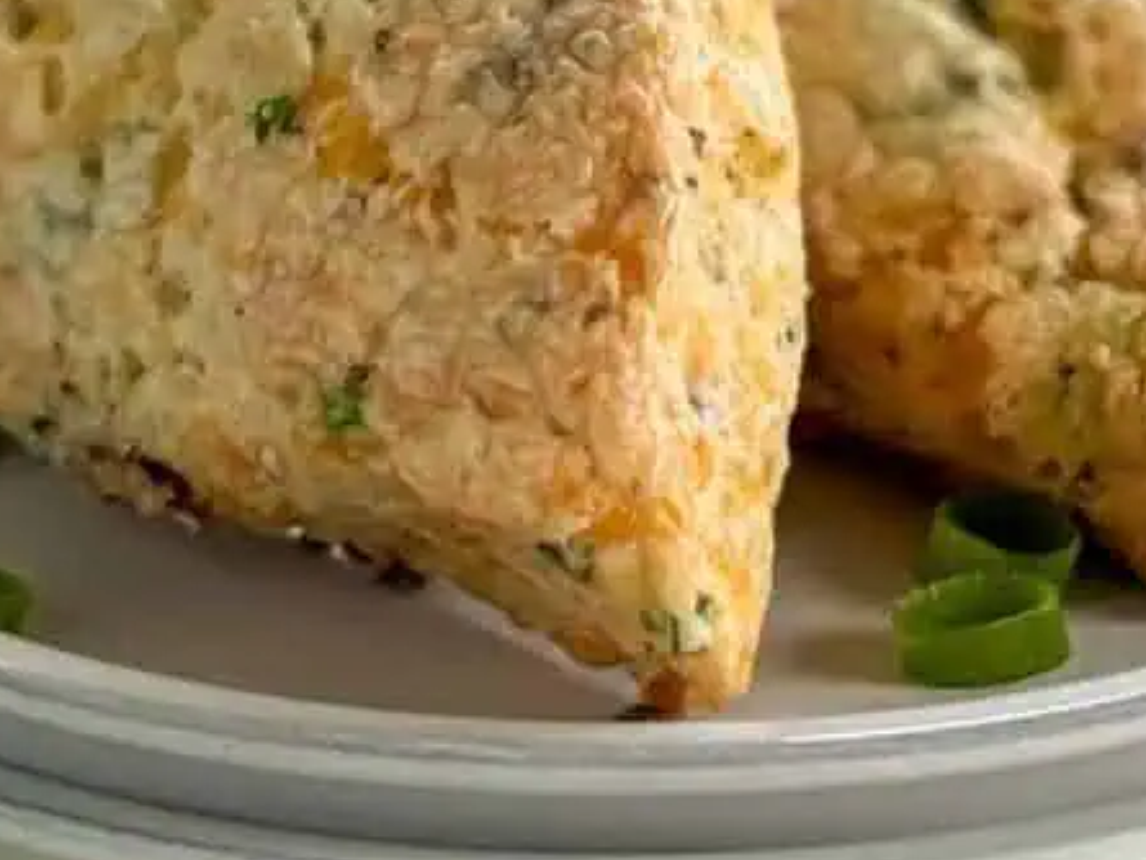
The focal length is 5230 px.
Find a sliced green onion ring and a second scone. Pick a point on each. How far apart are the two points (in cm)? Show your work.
Sliced green onion ring: at (979, 629), depth: about 39.7 cm
Second scone: at (1108, 119), depth: about 42.7 cm
Gap in the image plane: about 4.1 cm
Depth gap = 42.7 - 39.7 = 3.0 cm
Total distance = sqrt(gap in the image plane^2 + depth gap^2) = sqrt(4.1^2 + 3.0^2) = 5.1 cm
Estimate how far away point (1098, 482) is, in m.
0.414
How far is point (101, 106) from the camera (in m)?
0.407
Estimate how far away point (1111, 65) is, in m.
0.429
